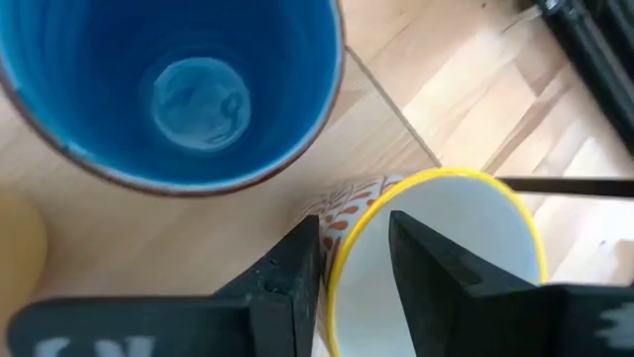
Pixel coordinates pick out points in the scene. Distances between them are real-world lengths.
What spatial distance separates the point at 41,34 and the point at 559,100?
0.392 meters

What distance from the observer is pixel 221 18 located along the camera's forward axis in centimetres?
14.1

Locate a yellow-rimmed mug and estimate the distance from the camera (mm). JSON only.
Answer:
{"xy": [475, 218], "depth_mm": 130}

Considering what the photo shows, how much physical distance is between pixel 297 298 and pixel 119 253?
0.148m

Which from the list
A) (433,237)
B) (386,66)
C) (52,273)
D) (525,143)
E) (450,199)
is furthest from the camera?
(525,143)

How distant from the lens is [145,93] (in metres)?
0.157

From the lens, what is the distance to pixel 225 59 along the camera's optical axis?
0.561 ft

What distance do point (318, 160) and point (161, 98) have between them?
9.4 cm

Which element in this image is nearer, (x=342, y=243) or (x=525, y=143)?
(x=342, y=243)

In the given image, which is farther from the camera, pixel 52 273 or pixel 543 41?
pixel 543 41

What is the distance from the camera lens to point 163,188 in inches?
3.14

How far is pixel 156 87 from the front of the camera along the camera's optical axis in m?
0.164

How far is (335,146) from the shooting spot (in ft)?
0.673

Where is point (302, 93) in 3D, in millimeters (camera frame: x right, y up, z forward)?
(-5, 32, 122)

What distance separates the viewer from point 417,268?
3.03 inches

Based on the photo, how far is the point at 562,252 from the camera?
0.318 m

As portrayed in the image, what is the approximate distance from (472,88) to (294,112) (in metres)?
0.225

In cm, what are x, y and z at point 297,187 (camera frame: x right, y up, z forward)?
(-1.1, -0.5, 19.8)
